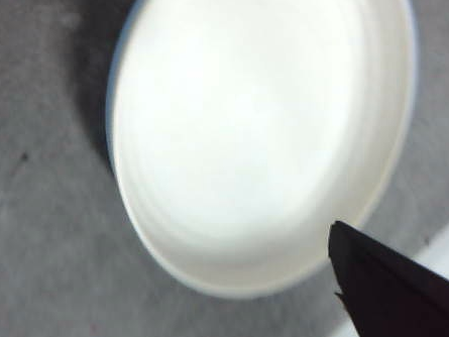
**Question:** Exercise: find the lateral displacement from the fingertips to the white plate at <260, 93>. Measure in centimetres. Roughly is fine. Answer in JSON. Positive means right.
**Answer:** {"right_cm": 6}

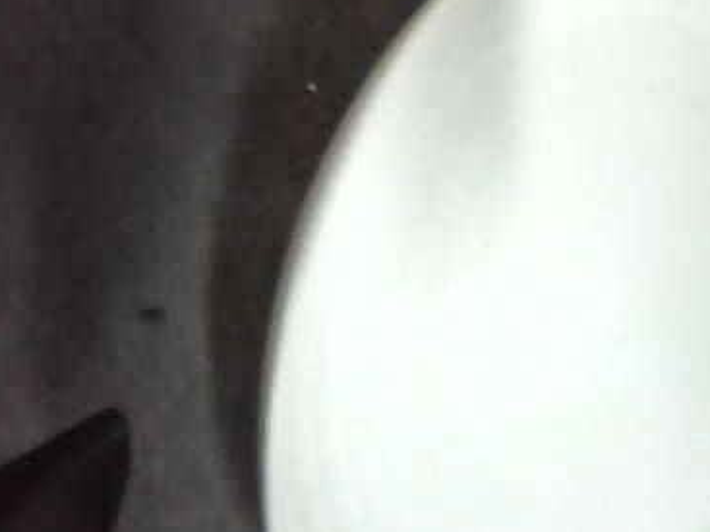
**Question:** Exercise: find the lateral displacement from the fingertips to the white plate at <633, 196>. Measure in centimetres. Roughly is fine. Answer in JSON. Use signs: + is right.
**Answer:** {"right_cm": 4}

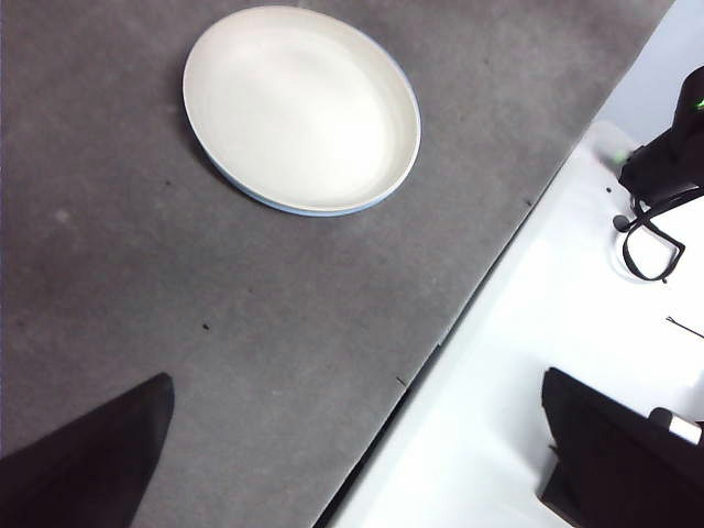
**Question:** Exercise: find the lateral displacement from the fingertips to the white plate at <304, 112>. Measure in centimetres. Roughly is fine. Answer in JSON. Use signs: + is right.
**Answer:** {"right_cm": -5}

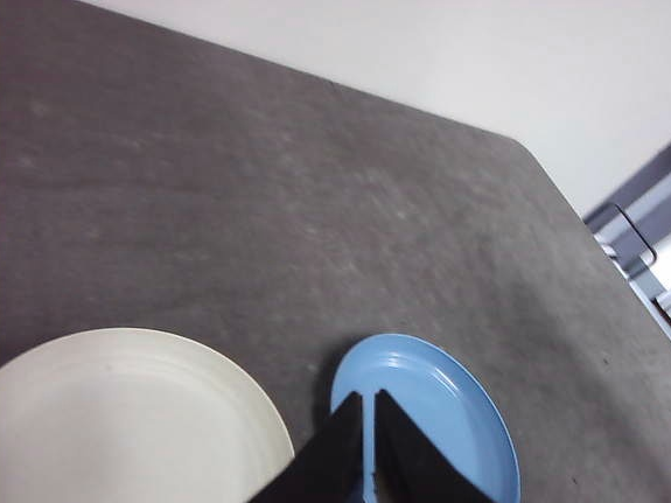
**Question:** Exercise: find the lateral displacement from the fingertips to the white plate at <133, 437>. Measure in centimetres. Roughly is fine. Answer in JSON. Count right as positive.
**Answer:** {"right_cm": -15}

